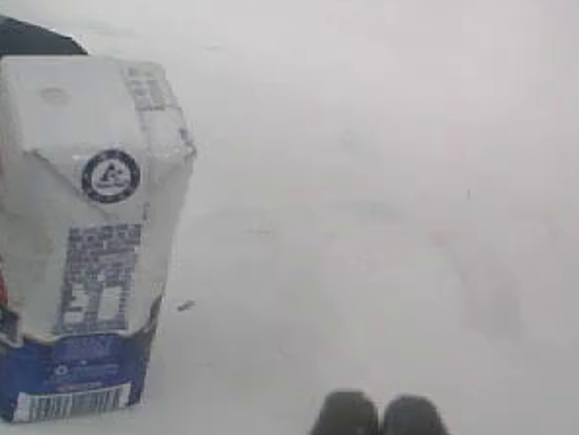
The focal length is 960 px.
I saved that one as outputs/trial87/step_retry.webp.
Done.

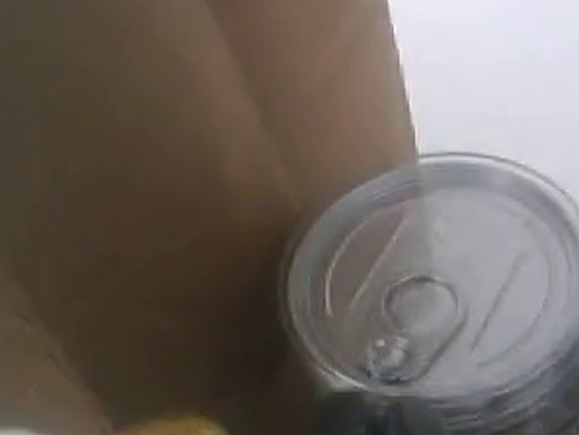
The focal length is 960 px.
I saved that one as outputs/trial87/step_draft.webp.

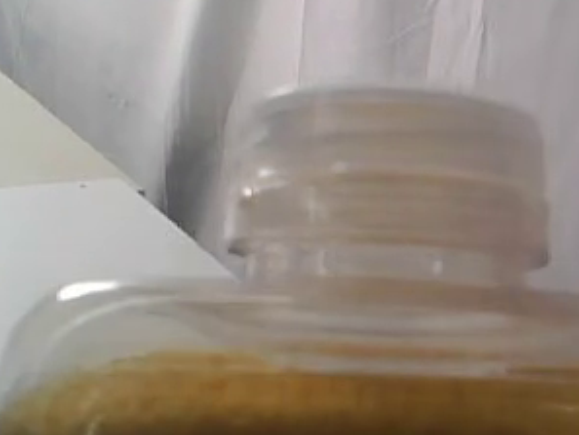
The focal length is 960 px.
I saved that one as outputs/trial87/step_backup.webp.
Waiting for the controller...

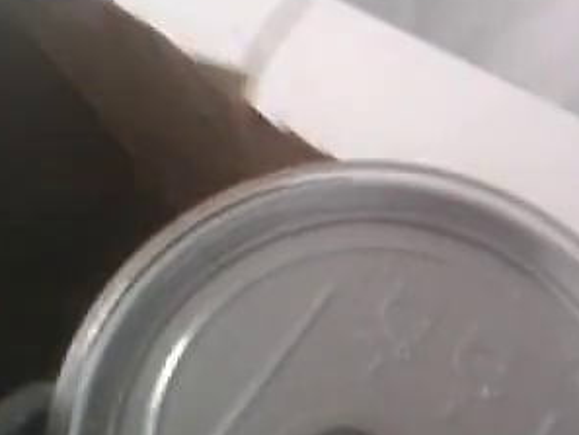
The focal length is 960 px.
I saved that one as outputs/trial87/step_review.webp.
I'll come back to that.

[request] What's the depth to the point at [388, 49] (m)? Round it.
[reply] Maybe 0.74 meters.
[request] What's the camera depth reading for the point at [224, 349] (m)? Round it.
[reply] I'd estimate 0.10 meters.
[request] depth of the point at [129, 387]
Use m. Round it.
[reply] Approximately 0.10 meters.
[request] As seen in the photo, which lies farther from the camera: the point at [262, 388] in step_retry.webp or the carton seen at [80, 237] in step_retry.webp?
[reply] The point at [262, 388] in step_retry.webp is the farther one.
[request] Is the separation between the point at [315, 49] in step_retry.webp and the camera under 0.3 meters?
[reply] No.
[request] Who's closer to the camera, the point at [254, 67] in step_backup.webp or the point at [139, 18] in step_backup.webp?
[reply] The point at [254, 67] in step_backup.webp.
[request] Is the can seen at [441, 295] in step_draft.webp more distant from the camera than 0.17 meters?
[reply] Yes.
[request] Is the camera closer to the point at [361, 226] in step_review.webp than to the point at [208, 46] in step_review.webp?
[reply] Yes.
